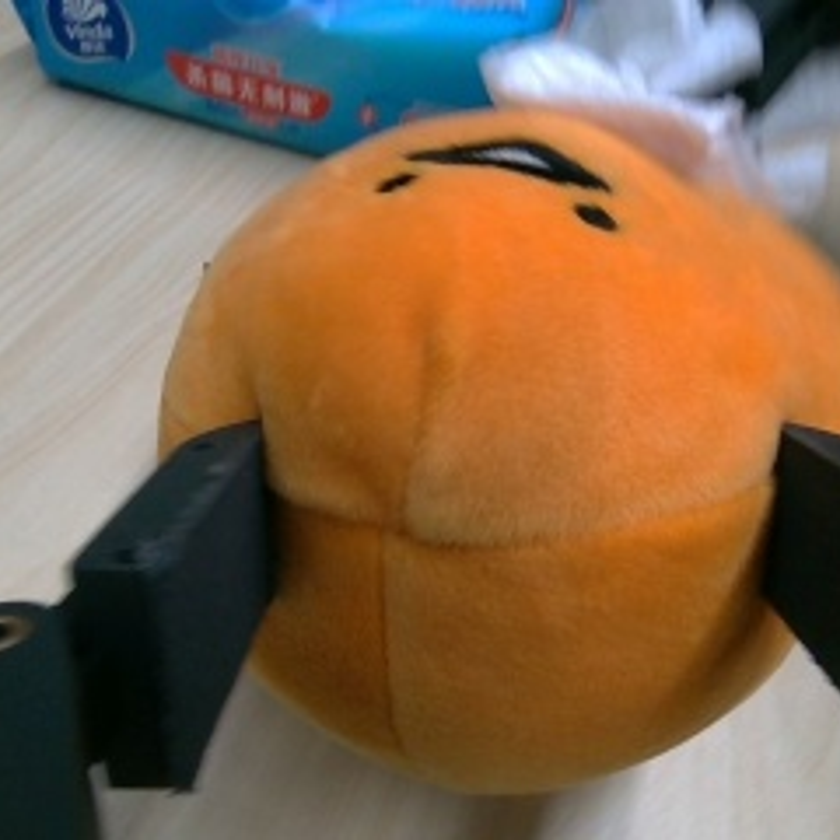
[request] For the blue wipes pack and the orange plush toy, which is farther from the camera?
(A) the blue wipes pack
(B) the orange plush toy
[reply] (A) the blue wipes pack
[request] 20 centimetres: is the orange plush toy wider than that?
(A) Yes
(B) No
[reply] (B) No
